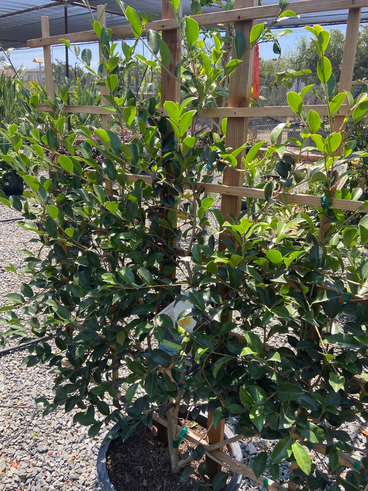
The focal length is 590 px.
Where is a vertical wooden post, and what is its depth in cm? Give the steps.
Pixel: (345, 87)
Edge pixels: (321, 240), (354, 8)
Apparent size = √((354 - 321)² + (240 - 8)²) = 234 px
Physical size ≈ 56.1 cm
Depth = focal length · physical size / apparent size = 590 · 56.1 / 234 = 141.4 cm
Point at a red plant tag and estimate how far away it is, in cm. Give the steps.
Pixel: (256, 72)
Edge pixels: (255, 98), (257, 43)
Apparent size = √((257 - 255)² + (98 - 43)²) = 55 px
Physical size ≈ 16.1 cm
Depth = focal length · physical size / apparent size = 590 · 16.1 / 55 = 172.7 cm
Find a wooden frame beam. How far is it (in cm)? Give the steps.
Pixel: (212, 111)
Edge pixels: (38, 109), (347, 111)
Apparent size = √((347 - 38)² + (111 - 109)²) = 309 px
Physical size ≈ 81.4 cm
Depth = focal length · physical size / apparent size = 590 · 81.4 / 309 = 155.4 cm
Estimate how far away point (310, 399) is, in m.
1.357
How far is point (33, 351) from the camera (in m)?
1.804
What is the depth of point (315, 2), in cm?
144.2
